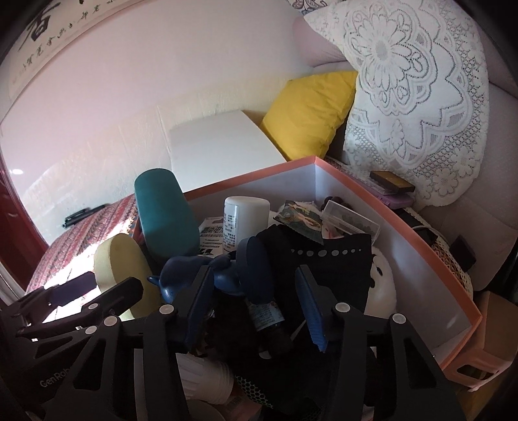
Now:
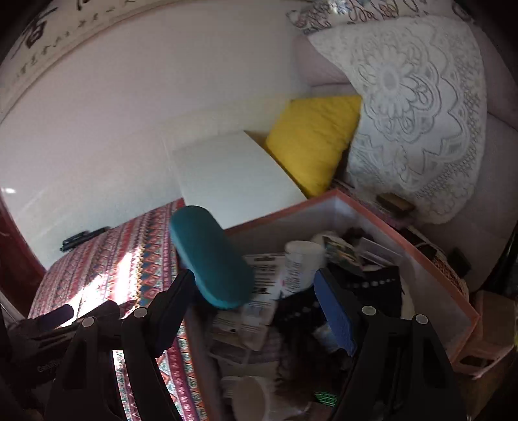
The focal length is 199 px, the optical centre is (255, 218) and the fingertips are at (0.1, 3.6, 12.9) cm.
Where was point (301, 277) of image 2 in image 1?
[236, 233]
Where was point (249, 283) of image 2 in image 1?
[194, 243]
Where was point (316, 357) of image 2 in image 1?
[241, 331]
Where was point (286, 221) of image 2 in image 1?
[257, 186]
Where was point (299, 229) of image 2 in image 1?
[272, 196]
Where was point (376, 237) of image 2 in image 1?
[354, 206]
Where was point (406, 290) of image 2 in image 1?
[387, 272]
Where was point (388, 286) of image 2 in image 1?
[352, 258]
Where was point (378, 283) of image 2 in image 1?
[340, 253]
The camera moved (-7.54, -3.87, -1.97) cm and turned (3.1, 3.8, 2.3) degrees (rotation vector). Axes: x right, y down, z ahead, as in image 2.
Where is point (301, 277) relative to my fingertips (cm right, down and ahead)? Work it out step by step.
Match in image 1: (236, 233)
Lens distortion: small
With the camera's turn undone = (236, 233) rotated by (-3.1, -3.8, -2.3) degrees = (223, 245)
Parallax in x = 223 - 301 = -78 px
Pixels from centre = 223 - 255 = -32 px
Depth = (focal length * move right - pixels from centre * move ahead) / parallax = (199 * (-7.54) - (-32) * (-1.97)) / (-78) = (-1500.46 - 63.04) / (-78) = -1563.5 / (-78) = 20.0 cm
Right of the camera ~ 4.9 cm
Down from the camera ~ 6.3 cm
From the fingertips = (right, down, depth) - fingertips = (4.9, 6.3, 20.0) - (0.1, 3.6, 12.9) = (4.8, 2.7, 7.1) cm
Would closing now pinch that exact spot? no
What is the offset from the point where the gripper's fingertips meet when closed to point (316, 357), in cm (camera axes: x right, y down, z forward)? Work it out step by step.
Match in image 1: (241, 331)
Lens distortion: too large to triangulate
Estimated depth ~ 15.3 cm
Right of the camera ~ 6.0 cm
Down from the camera ~ 13.6 cm
From the fingertips = (right, down, depth) - fingertips = (6.0, 13.6, 15.3) - (0.1, 3.6, 12.9) = (5.9, 10.0, 2.4) cm
Would closing now pinch that exact spot? no
